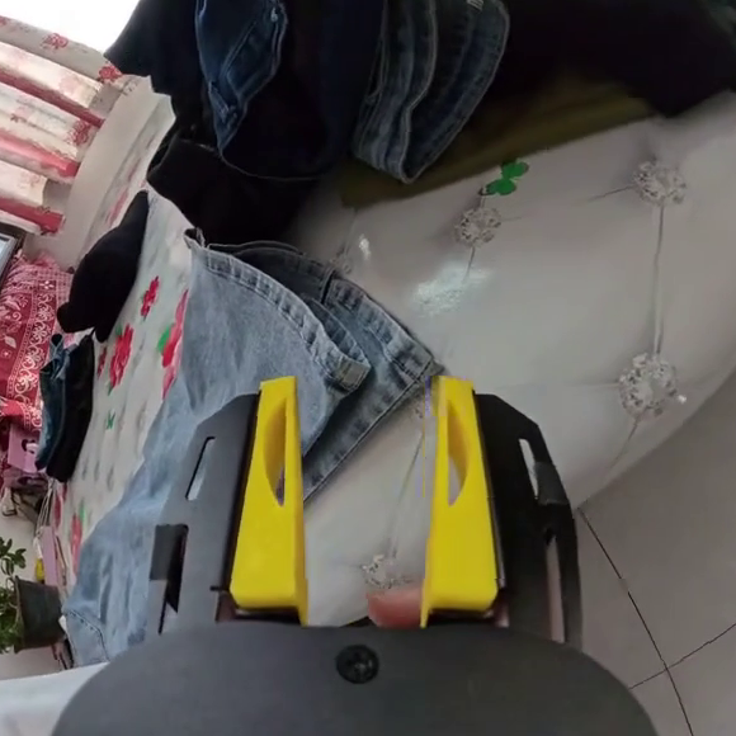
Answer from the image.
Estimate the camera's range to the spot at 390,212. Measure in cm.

approx. 35.0 cm

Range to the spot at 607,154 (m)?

approx. 0.230 m

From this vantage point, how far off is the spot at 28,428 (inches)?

approx. 49.9 in

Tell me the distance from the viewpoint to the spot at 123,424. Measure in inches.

approx. 27.3 in

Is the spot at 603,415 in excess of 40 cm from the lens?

no

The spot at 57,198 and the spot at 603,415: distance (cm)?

approx. 278.6 cm

